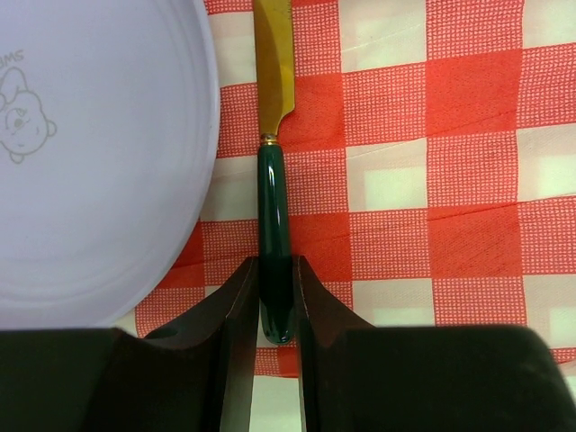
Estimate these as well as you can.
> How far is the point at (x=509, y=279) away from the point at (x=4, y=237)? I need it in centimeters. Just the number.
22.0
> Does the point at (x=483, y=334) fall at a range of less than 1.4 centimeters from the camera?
Nope.
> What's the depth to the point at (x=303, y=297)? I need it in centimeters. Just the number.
9.7
